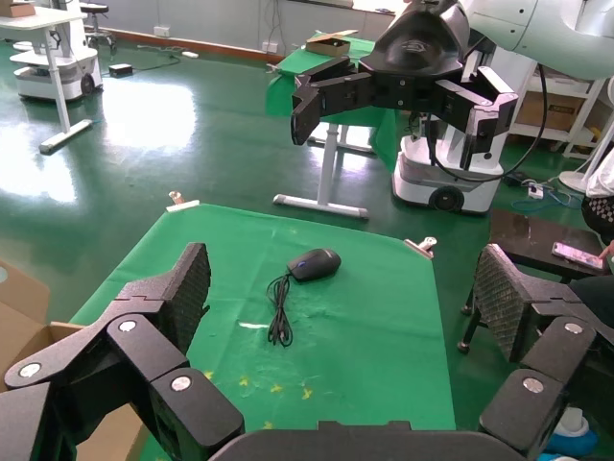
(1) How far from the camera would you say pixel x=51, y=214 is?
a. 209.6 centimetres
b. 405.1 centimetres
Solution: a. 209.6 centimetres
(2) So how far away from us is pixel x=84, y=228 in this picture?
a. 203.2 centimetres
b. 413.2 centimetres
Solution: a. 203.2 centimetres
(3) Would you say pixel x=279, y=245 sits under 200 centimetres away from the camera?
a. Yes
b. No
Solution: a. Yes
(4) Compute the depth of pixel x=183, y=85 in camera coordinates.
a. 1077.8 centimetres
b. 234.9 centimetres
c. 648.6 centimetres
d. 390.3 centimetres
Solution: d. 390.3 centimetres
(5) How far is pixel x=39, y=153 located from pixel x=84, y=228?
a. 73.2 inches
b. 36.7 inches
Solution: b. 36.7 inches
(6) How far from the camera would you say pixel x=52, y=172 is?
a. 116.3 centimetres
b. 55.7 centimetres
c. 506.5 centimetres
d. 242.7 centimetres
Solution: d. 242.7 centimetres
